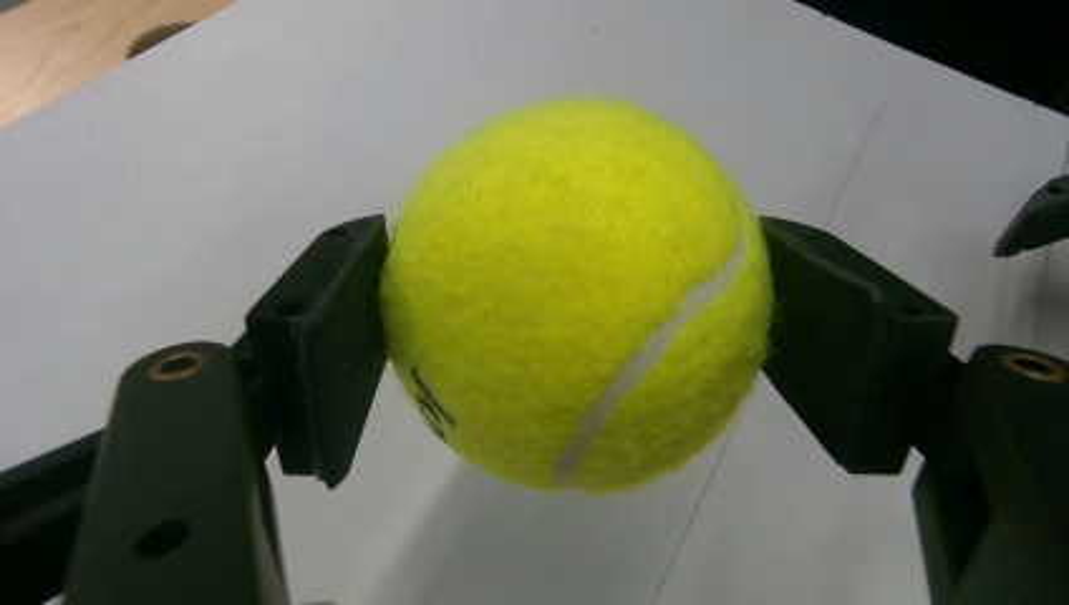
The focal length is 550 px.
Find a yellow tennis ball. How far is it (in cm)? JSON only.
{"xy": [576, 283], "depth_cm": 8.1}
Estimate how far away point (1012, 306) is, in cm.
23.5
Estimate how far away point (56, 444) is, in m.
0.163
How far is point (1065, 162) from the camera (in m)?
0.284
